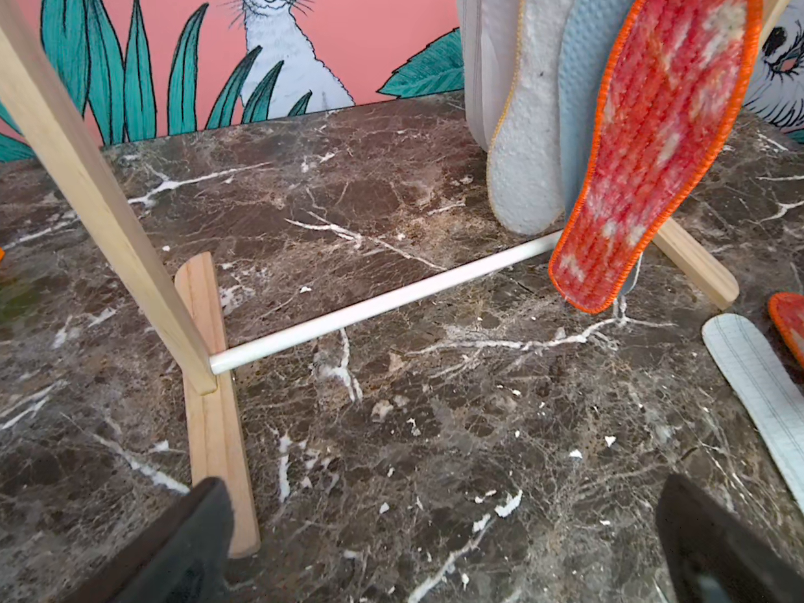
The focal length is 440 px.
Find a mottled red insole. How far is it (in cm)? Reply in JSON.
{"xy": [686, 47], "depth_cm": 22.3}
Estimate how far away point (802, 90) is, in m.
0.628
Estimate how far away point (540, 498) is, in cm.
28.1
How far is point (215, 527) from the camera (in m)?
0.090
